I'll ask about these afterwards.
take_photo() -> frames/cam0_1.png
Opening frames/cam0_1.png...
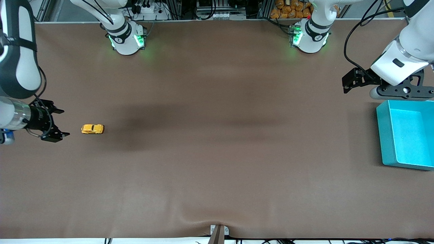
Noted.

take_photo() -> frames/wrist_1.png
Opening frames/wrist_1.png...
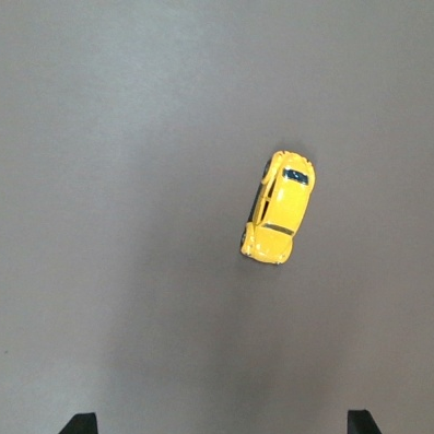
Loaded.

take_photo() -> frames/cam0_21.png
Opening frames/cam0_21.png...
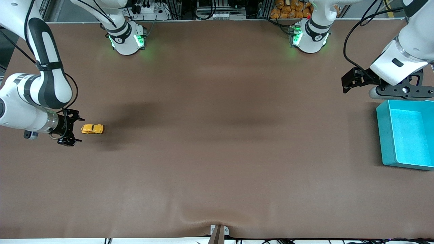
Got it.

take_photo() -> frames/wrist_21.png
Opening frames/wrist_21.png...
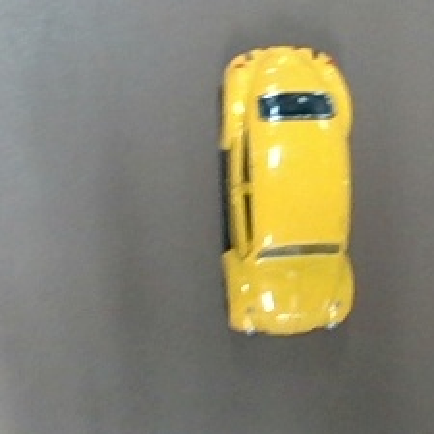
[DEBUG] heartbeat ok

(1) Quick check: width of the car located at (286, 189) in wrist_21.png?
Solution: 4.8cm
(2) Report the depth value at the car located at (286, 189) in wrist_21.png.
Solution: 26.2cm
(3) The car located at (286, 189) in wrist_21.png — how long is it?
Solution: 10.8cm
